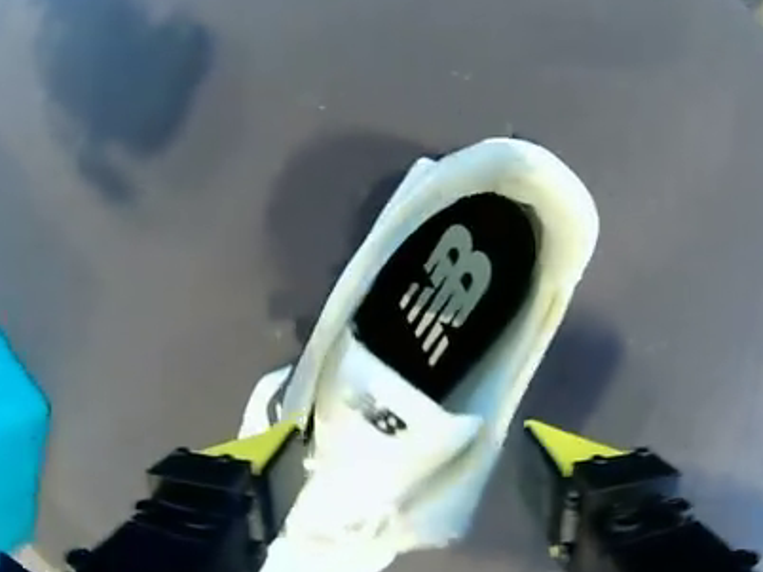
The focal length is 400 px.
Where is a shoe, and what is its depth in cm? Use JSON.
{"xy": [458, 234], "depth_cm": 17.1}
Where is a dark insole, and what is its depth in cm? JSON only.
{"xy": [445, 297], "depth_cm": 17.6}
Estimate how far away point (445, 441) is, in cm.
12.1
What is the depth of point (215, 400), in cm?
22.4
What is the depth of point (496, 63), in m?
0.206
